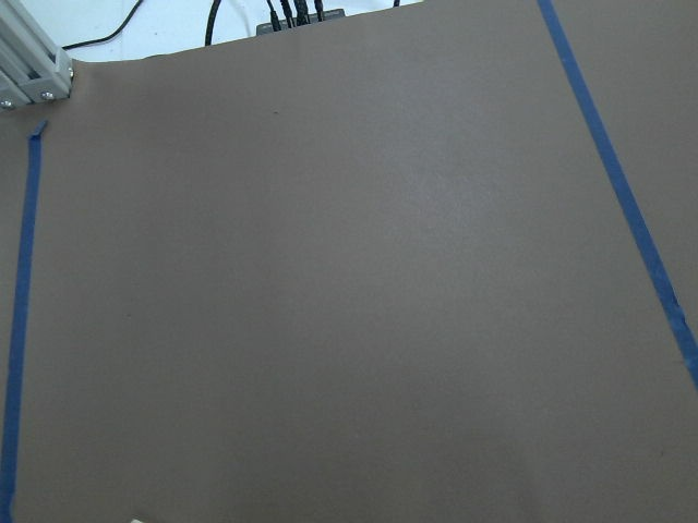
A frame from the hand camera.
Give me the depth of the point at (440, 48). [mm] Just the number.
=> 380
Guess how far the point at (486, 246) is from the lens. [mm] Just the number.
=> 317
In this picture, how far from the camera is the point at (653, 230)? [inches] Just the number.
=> 12.2
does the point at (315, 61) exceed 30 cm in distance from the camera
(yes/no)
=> yes
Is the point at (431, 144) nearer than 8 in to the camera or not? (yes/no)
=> no
